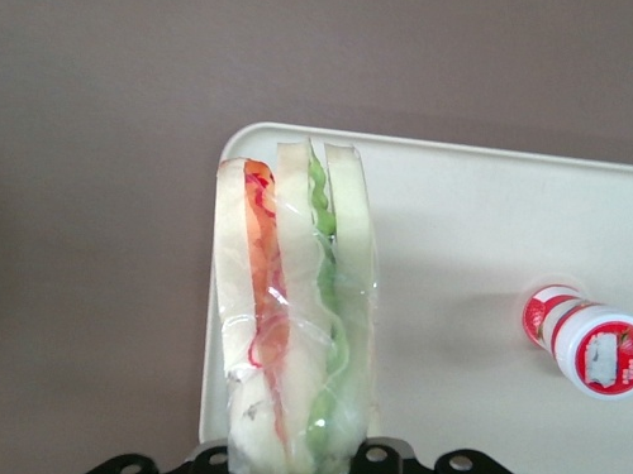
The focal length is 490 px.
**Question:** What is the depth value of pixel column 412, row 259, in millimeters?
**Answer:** ~358 millimeters

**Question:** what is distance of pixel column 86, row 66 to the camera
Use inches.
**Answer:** ~14.0 inches

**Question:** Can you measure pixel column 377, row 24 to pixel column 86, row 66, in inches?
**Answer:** ~8.2 inches

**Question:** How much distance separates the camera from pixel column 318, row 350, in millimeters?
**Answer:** ~126 millimeters

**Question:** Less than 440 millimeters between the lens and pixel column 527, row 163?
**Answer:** yes

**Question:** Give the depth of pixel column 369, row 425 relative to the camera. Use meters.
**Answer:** ~0.129 meters

